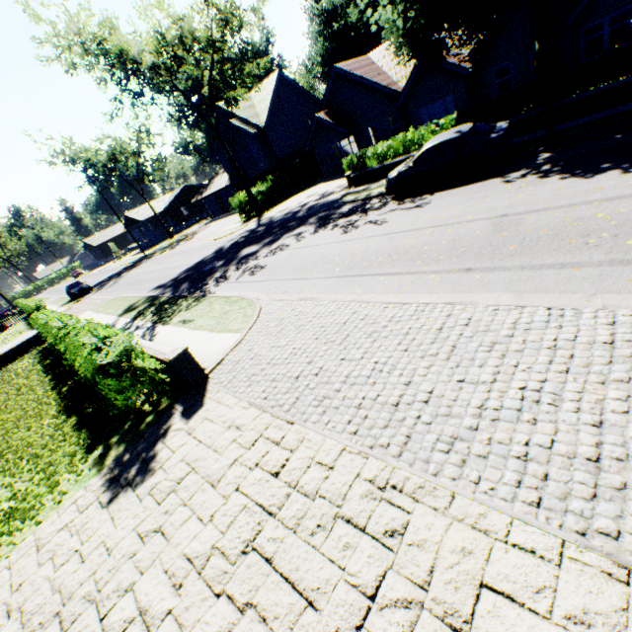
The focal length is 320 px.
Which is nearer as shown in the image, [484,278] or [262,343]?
[484,278]

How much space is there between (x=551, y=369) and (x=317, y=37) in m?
81.7

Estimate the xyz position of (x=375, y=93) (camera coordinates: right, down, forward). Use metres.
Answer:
(4.82, -17.97, 25.50)

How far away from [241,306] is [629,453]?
9.32 metres

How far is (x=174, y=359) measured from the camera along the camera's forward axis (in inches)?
270

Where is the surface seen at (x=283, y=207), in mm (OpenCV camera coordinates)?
(-2723, -9175, 26812)

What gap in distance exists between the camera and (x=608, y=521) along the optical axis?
260 centimetres

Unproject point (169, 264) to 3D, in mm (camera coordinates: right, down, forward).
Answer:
(-12711, -4494, 27391)

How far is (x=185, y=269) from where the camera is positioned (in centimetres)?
2184

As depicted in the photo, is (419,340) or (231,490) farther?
(419,340)

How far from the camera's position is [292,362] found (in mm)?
6445

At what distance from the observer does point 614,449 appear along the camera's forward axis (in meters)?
2.96

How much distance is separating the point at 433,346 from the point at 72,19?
29.8m

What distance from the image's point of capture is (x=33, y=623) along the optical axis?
4.04 meters

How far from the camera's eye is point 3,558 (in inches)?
208

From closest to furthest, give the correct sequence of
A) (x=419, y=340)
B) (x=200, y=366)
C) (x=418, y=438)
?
(x=418, y=438) → (x=419, y=340) → (x=200, y=366)

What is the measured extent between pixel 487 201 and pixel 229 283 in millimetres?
10098

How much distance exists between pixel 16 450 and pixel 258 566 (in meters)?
8.98

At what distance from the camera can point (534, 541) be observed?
270cm

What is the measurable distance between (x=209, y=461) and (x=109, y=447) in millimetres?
3196

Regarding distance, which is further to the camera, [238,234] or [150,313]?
[238,234]

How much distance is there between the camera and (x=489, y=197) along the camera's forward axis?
9.50 m

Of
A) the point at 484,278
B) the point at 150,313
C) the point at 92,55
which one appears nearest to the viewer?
the point at 484,278
